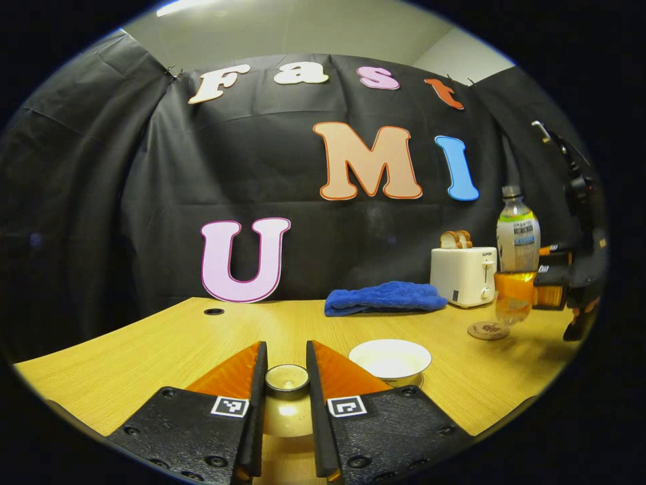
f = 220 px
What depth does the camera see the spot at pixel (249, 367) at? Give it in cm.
9.7

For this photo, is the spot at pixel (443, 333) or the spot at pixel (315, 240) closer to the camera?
spot at pixel (443, 333)

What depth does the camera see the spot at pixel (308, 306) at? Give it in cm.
57.2

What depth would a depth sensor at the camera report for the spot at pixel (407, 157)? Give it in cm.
69.2

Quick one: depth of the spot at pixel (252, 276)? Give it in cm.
65.6

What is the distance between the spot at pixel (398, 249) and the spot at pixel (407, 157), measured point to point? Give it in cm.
37.9

